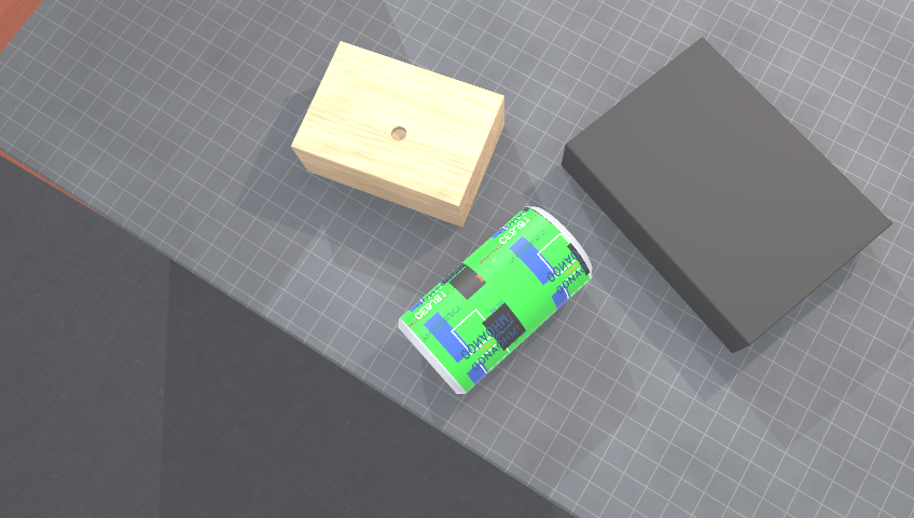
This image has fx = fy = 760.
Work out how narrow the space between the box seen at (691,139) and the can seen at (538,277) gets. Approximately 43mm
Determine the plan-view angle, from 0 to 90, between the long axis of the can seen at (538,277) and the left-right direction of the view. Approximately 42 degrees
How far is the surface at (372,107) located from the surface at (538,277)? Approximately 170mm
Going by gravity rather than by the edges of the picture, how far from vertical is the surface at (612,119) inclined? Approximately 90 degrees
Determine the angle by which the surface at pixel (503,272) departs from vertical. Approximately 83 degrees
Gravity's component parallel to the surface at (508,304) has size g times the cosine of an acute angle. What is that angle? Approximately 67 degrees
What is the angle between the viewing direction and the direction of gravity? Approximately 15 degrees
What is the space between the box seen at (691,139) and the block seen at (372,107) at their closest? Approximately 51mm
